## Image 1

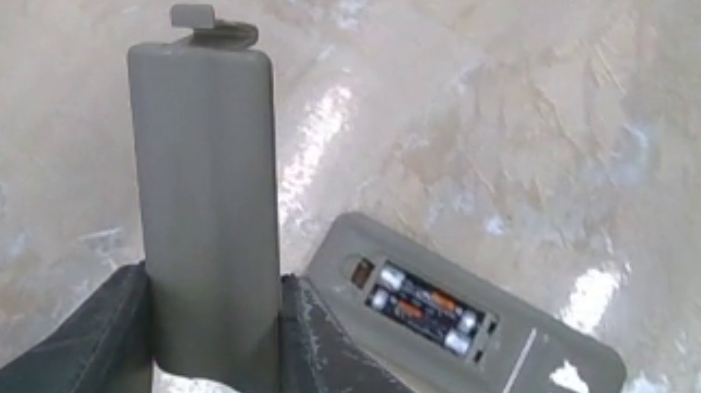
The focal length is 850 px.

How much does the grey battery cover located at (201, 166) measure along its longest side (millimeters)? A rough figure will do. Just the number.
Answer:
59
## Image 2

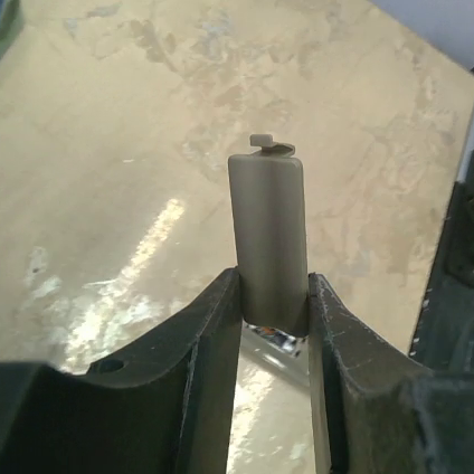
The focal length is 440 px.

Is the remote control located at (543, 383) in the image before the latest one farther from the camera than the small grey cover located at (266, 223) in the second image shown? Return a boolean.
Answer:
true
